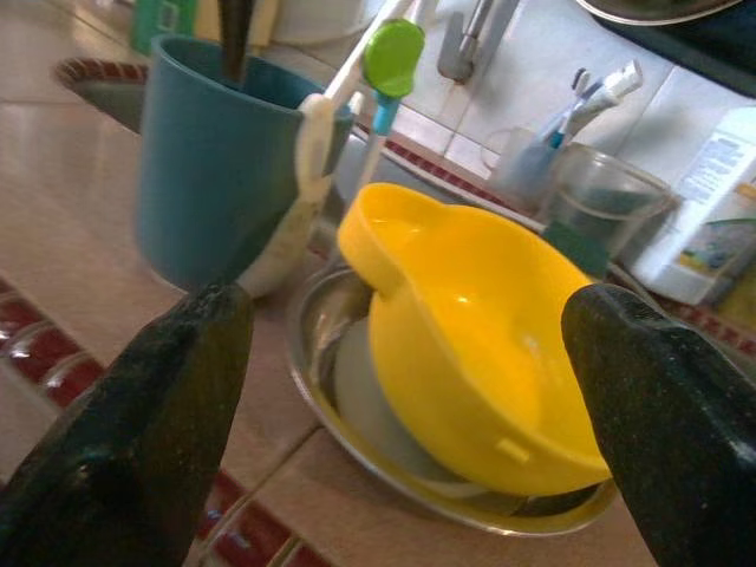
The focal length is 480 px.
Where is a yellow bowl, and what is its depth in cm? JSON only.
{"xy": [466, 372], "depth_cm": 13.0}
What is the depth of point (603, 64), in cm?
55.0
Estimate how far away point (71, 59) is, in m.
0.41
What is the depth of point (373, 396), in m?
0.17
